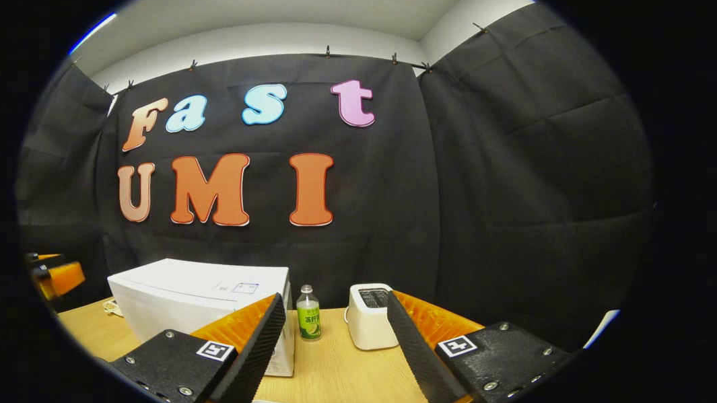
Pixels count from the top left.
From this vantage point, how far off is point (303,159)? roughly 822 mm
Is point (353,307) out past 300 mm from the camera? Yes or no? yes
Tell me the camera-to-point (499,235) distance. roughly 665 mm
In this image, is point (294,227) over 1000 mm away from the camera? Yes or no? no
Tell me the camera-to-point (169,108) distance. roughly 672 mm
